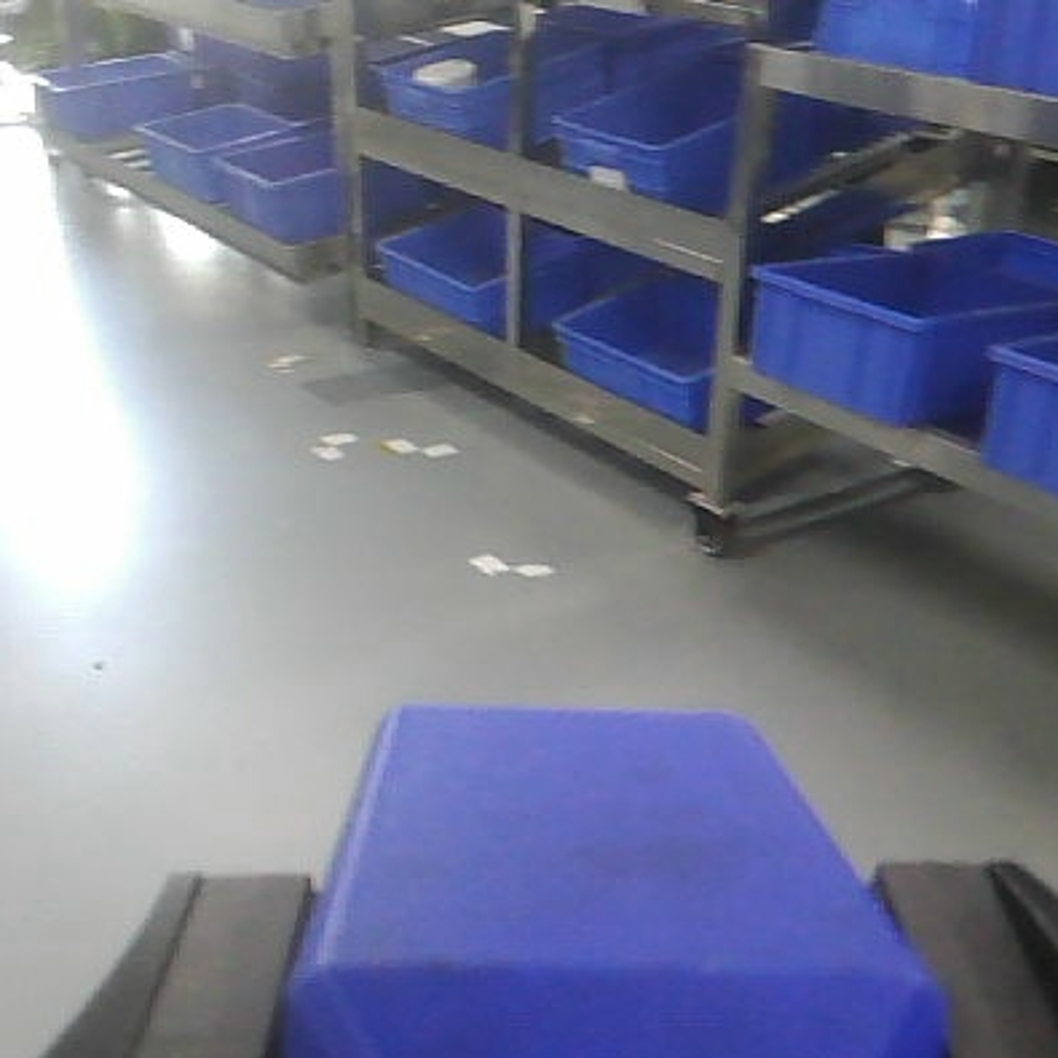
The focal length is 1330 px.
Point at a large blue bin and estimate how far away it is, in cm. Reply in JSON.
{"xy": [609, 1005], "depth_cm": 8.6}
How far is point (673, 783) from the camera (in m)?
0.116
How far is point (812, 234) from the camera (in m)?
2.282
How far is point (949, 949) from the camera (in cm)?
10.1
